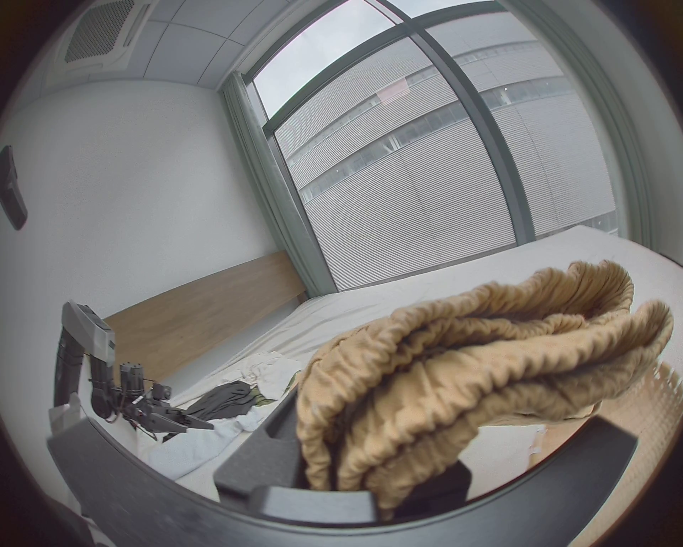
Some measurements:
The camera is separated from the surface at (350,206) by 1.29 metres.
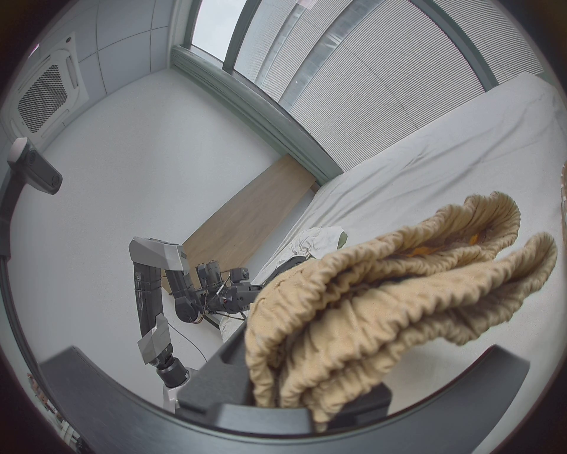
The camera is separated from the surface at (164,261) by 0.29 metres.
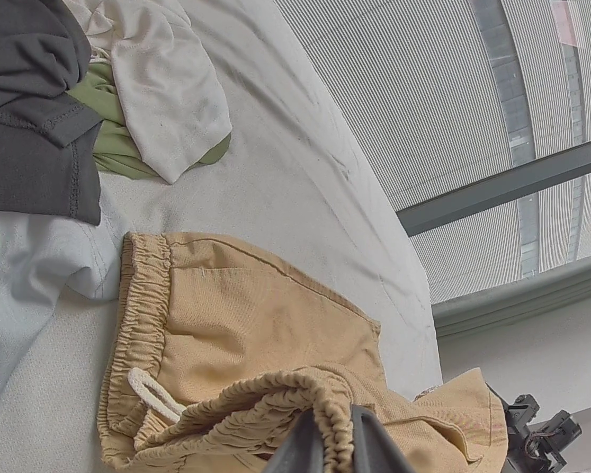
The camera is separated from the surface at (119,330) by 0.15 metres.
